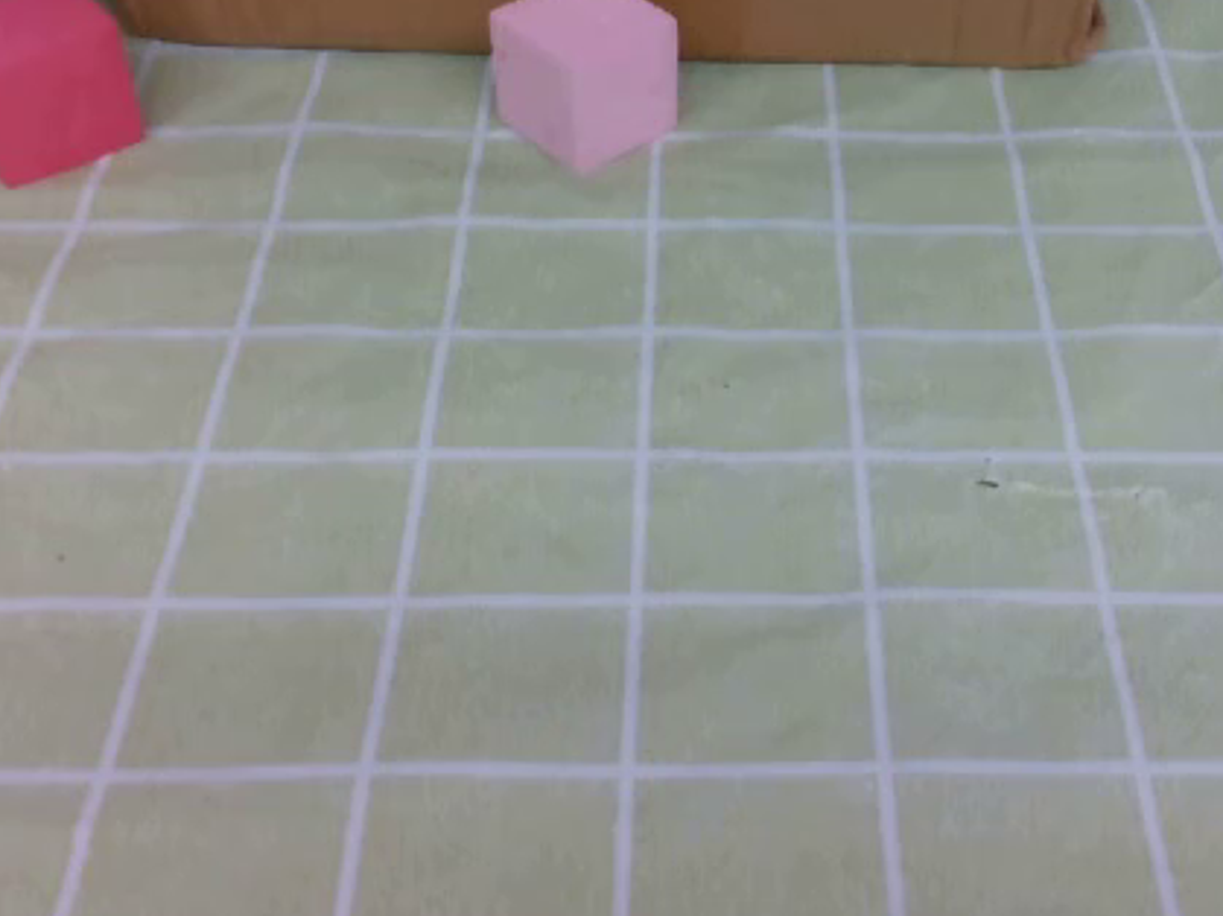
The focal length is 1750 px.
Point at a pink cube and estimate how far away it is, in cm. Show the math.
Location: (585, 53)
Endpoints: (494, 72), (675, 72)
Span in pixels = 675 - 494 = 181 px
Actual span ~ 6.9 cm
Depth = focal length * actual span / span in pixels = 1750 * 6.9 / 181 = 66.7 cm
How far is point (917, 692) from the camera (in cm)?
48.5
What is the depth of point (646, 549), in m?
0.523
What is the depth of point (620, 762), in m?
0.466
